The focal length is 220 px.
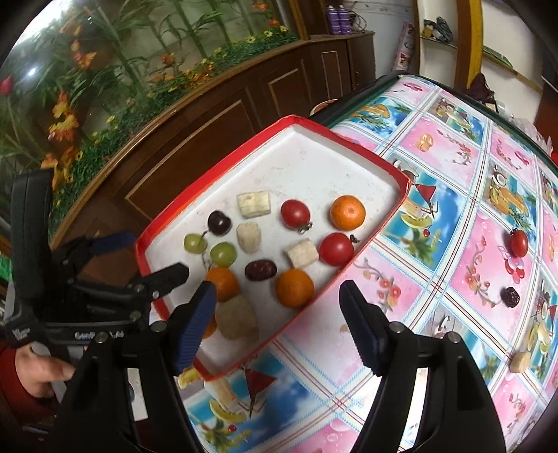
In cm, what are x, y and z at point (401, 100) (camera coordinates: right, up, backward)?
(24.4, 25.3, -30.9)

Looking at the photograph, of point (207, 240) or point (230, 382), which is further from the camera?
point (207, 240)

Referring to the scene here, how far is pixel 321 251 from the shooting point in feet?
0.64

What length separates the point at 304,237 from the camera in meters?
0.23

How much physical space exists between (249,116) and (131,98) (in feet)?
1.90

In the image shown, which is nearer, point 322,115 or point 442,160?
point 442,160

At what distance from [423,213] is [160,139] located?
2.858ft

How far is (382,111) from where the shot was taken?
30.1 cm

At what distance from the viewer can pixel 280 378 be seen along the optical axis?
0.542 feet

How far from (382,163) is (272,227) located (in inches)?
5.93

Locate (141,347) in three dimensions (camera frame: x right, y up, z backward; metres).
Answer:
(-0.051, -0.045, -0.060)

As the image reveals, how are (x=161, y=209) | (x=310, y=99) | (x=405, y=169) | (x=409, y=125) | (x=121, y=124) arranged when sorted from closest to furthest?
(x=405, y=169) → (x=409, y=125) → (x=121, y=124) → (x=161, y=209) → (x=310, y=99)

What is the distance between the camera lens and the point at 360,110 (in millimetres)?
323

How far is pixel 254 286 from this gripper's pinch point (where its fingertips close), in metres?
0.09

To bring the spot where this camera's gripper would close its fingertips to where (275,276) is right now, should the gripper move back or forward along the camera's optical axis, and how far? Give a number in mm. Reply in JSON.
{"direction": "forward", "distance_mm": 83}

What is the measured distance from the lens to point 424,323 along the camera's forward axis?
0.504ft

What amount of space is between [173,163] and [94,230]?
1.487 ft

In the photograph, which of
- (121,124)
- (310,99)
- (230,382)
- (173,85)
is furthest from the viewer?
(310,99)

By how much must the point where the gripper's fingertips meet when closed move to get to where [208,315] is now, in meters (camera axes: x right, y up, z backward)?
(-0.036, -0.007, 0.031)

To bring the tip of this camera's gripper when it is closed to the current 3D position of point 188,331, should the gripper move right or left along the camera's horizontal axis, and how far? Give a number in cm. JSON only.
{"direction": "left", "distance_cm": 3.7}

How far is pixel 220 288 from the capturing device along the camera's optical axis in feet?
0.62

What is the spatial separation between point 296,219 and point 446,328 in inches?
7.62

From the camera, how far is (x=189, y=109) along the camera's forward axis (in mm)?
717

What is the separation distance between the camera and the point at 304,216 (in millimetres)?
213

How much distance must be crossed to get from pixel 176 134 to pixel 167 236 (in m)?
0.67

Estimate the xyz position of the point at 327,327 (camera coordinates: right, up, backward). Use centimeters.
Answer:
(4.7, -9.0, -18.0)

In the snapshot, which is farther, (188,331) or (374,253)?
(374,253)
